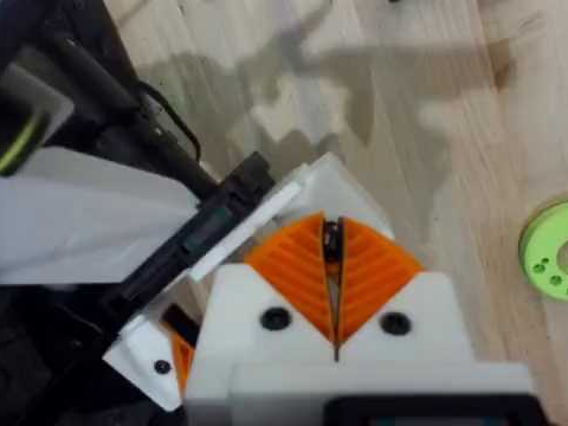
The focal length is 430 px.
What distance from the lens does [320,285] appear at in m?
0.16

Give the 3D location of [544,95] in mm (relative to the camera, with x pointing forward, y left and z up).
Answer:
(334, -213, 96)

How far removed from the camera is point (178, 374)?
0.833 feet

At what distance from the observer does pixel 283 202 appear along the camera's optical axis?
0.643 feet

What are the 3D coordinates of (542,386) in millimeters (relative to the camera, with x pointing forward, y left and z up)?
(415, -259, -175)

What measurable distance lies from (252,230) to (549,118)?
0.28m

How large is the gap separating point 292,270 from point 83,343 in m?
1.59

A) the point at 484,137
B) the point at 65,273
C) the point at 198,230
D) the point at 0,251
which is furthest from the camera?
the point at 484,137

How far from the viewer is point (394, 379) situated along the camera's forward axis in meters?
0.10

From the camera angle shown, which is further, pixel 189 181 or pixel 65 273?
pixel 189 181

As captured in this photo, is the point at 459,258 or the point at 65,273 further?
the point at 459,258

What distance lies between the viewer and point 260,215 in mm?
200

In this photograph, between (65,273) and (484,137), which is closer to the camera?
(65,273)

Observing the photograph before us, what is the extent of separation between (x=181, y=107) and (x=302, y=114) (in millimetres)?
107

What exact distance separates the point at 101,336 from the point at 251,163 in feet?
4.89

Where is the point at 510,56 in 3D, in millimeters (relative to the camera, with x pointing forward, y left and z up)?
(330, -181, 126)

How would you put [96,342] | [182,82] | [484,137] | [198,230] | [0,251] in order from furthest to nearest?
[96,342] → [182,82] → [484,137] → [198,230] → [0,251]

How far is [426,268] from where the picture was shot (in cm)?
39.7

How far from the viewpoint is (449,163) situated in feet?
1.20

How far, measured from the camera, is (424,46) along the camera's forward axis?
0.34 metres

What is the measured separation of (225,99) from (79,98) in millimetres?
187

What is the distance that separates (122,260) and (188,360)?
87 millimetres

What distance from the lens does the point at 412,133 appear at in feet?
1.19
